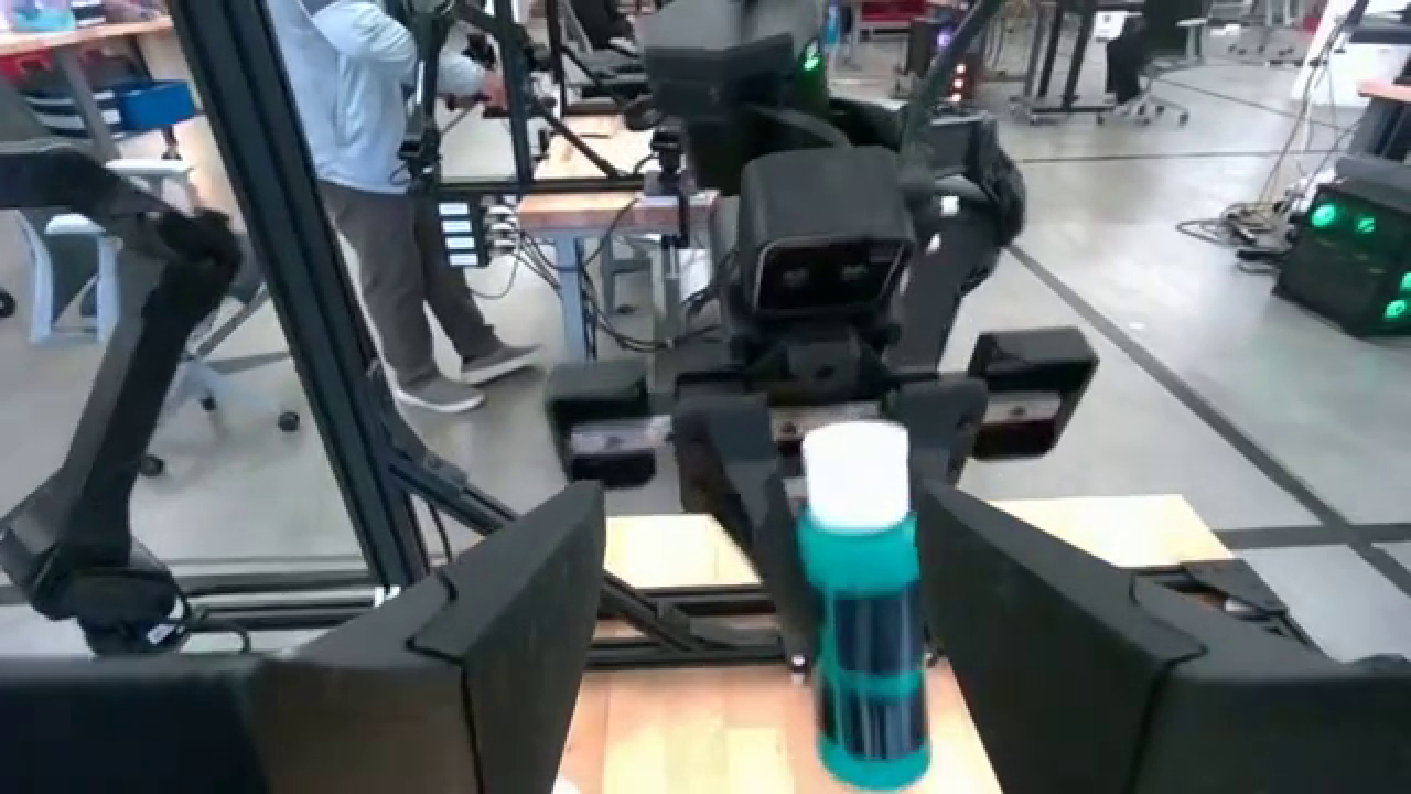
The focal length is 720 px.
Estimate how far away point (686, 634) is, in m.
0.591
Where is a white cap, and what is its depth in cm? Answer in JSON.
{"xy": [854, 451], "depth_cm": 18.4}
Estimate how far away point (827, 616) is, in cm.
19.2
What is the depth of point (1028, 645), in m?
0.077
